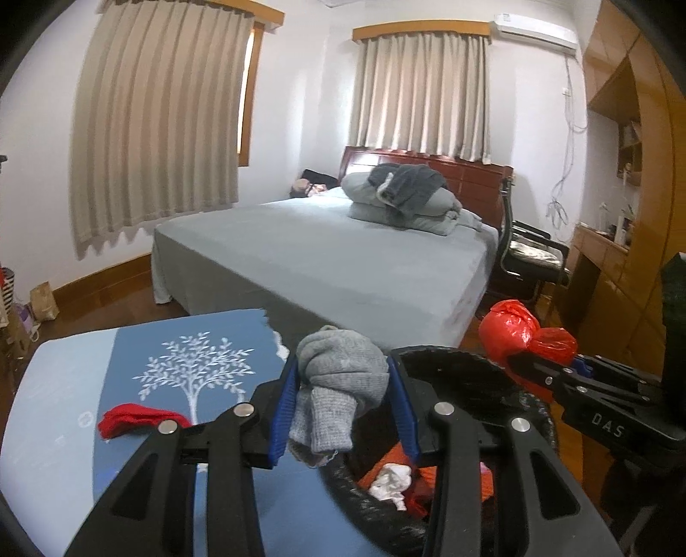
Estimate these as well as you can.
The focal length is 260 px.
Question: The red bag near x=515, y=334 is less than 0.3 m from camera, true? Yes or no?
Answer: Yes.

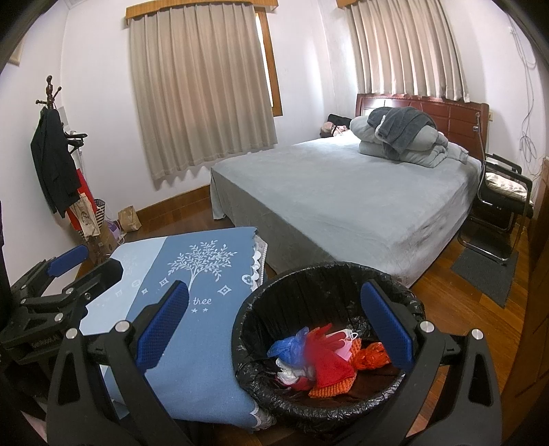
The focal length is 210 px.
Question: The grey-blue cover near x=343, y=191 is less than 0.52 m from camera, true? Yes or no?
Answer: No.

